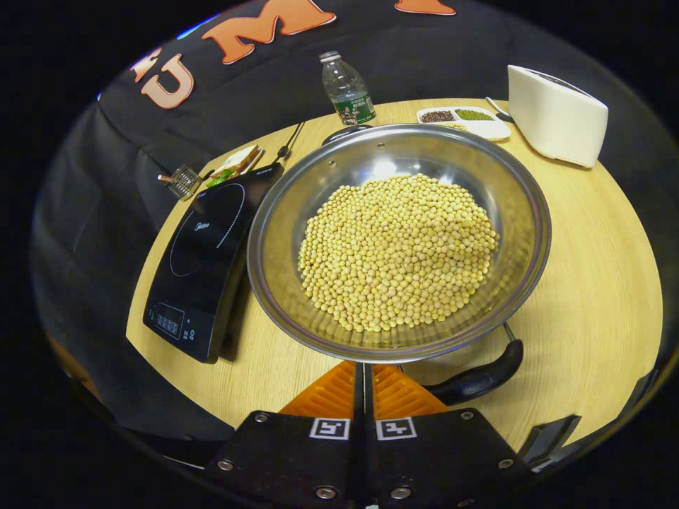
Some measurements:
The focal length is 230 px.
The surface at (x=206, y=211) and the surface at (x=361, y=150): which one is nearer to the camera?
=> The surface at (x=361, y=150)
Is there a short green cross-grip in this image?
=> No
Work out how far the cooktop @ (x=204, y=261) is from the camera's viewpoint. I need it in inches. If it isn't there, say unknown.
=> Around 11.9 inches
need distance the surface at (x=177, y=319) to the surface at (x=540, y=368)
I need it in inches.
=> Around 17.7 inches
